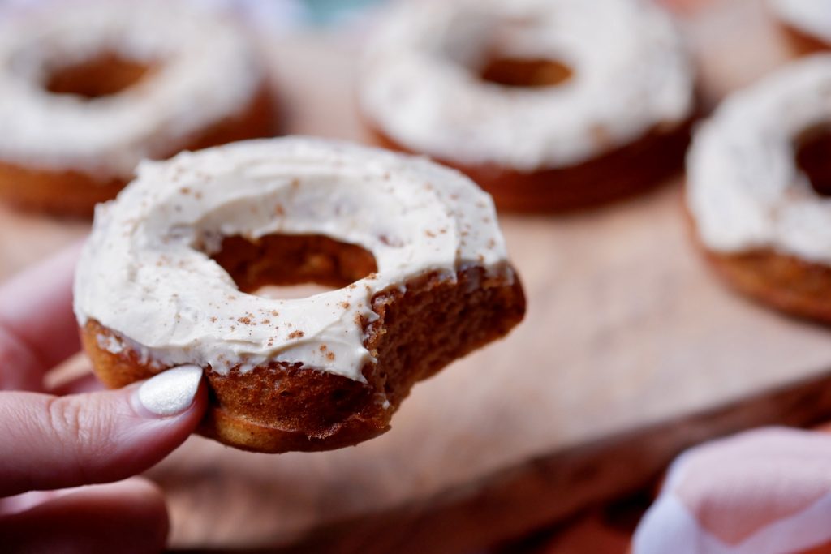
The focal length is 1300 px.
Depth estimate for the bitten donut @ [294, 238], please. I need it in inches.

9.8 inches

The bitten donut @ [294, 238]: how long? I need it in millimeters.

80 millimeters

